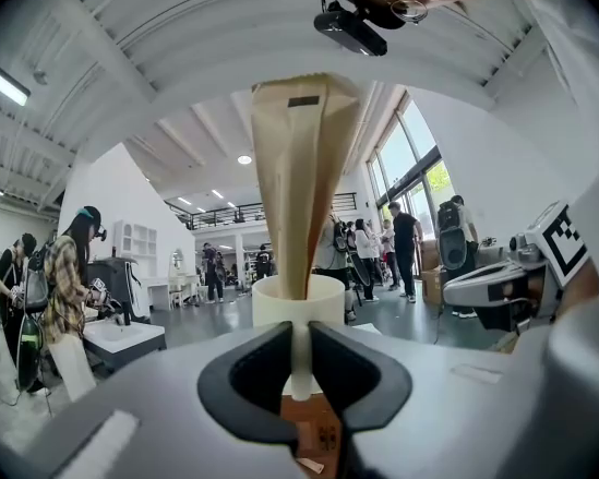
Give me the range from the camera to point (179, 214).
641 centimeters, roughly.
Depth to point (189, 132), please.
Point (189, 132) sits about 517 centimeters away.
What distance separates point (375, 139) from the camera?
About 491 centimeters.
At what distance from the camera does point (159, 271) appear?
It's roughly 326 centimeters from the lens.
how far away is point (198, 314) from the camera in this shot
Maybe 278 centimeters.
